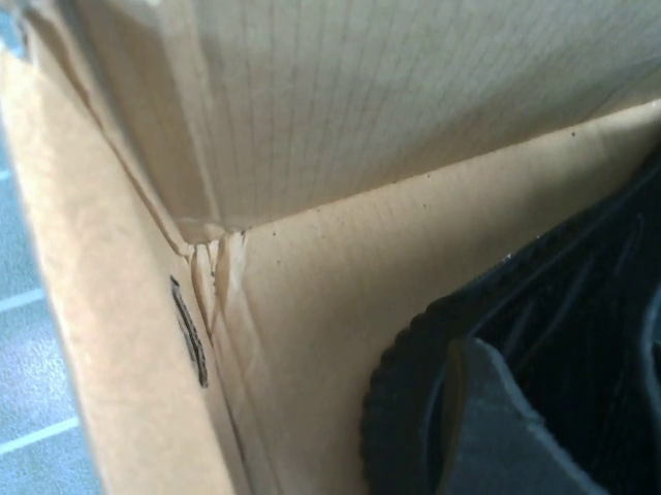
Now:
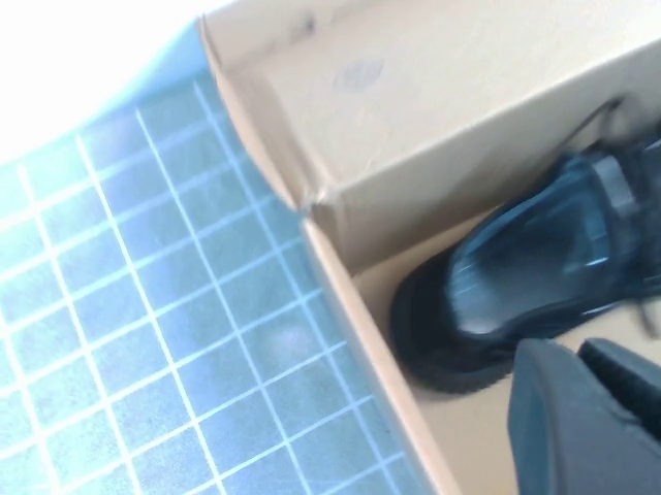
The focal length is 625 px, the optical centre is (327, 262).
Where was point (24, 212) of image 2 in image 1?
out of view
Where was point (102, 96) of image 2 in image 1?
out of view
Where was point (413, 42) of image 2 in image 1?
out of view
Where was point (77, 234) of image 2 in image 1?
out of view
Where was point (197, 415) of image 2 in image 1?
out of view
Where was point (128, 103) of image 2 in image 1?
out of view
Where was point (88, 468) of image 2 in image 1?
out of view
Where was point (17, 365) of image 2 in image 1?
out of view
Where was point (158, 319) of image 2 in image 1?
out of view
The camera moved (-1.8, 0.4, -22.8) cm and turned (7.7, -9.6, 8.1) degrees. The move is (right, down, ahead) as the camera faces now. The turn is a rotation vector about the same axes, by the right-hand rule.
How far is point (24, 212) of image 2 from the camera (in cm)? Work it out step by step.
In image 1: out of view, so can't triangulate
Depth by eye: about 48.8 cm
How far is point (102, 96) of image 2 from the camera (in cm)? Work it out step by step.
In image 1: out of view, so can't triangulate
Depth by eye: about 48.0 cm
